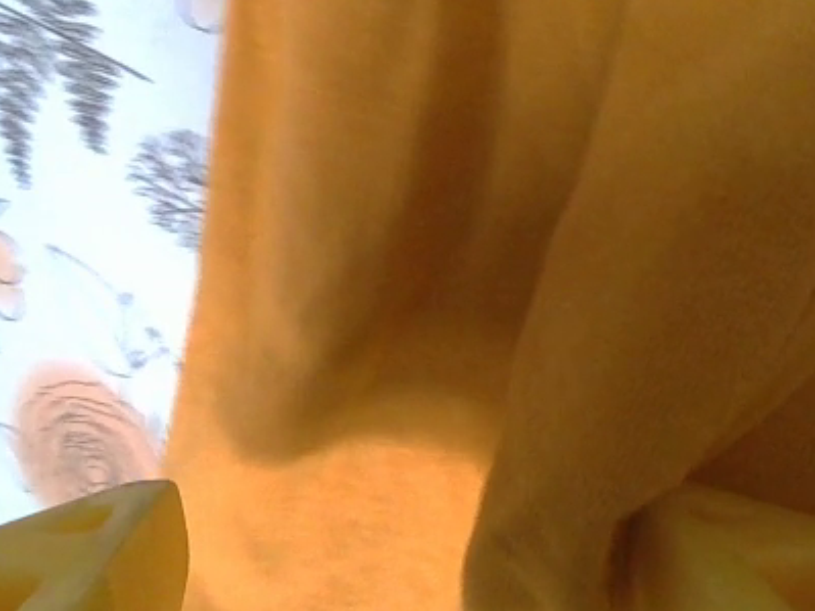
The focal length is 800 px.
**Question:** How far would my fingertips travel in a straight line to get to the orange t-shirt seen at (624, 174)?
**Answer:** roughly 47 mm

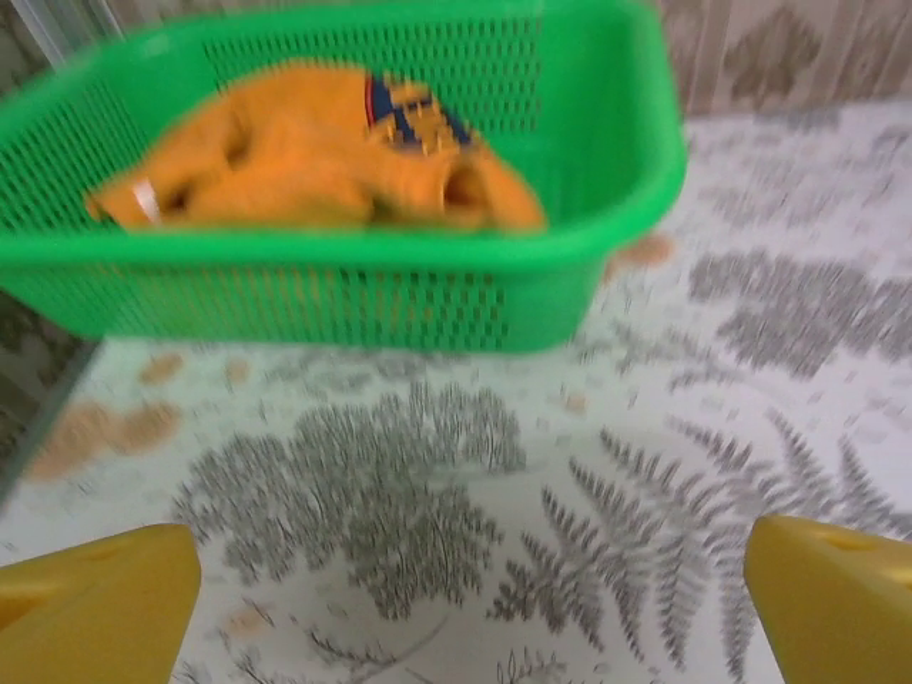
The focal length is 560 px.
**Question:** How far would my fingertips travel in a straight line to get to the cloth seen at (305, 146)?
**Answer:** roughly 186 mm

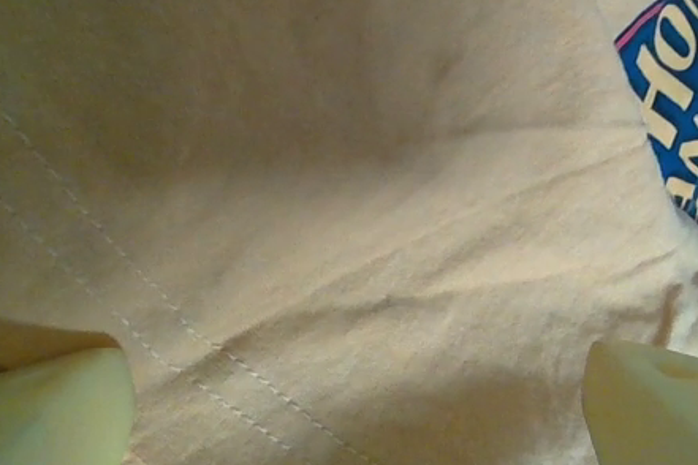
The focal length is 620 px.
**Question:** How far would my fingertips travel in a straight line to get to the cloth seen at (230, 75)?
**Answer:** roughly 51 mm

